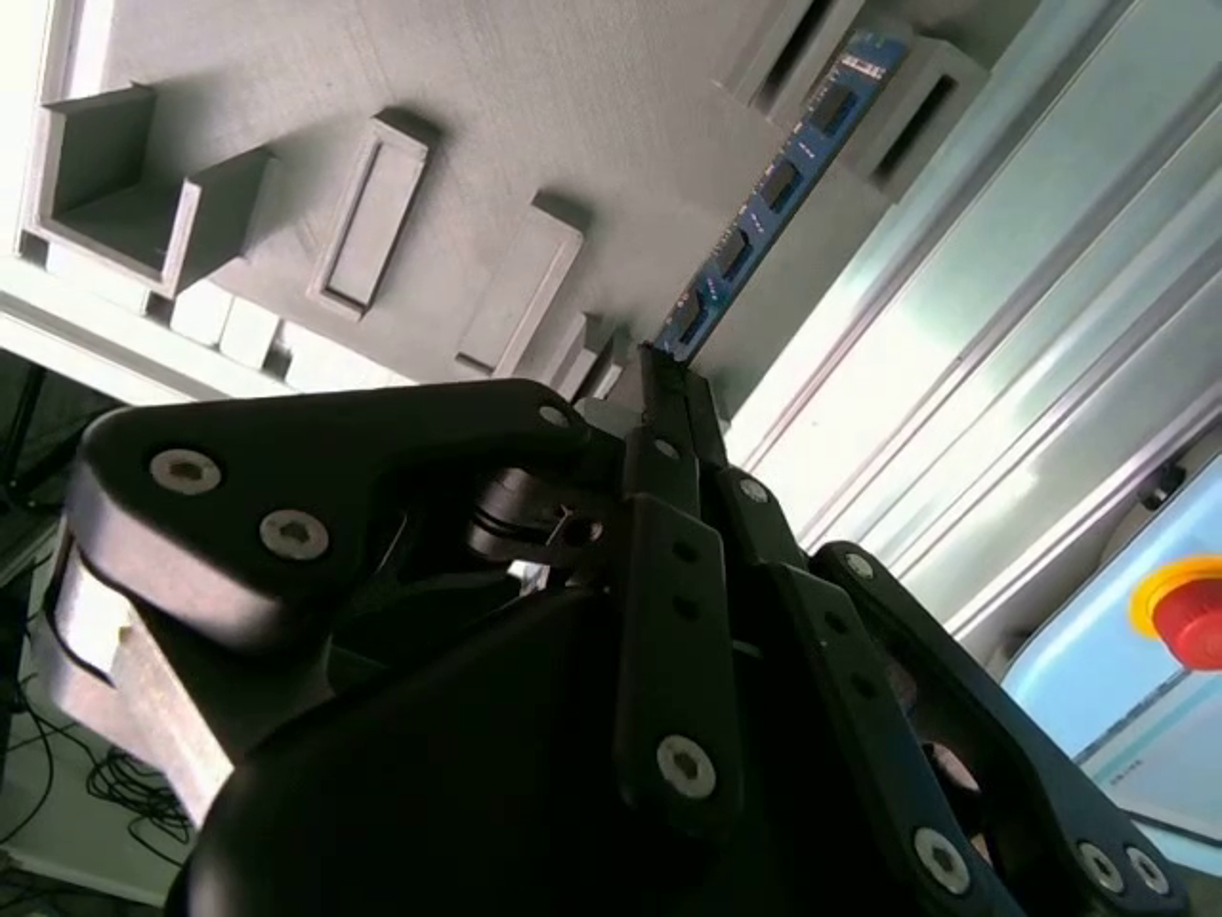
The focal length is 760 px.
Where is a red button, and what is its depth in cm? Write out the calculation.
Pixel: (1190, 610)
Edge pixels: (1187, 585), (1187, 665)
Size in the image = 665 - 585 = 80 px
True size ~ 2.6 cm
Distance = focal length * true size / size in the image = 760 * 2.6 / 80 = 24.7 cm
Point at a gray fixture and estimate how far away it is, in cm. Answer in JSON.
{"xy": [128, 201], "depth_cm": 21.0}
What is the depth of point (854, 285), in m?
0.233
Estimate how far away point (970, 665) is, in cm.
10.6
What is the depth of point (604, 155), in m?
0.209
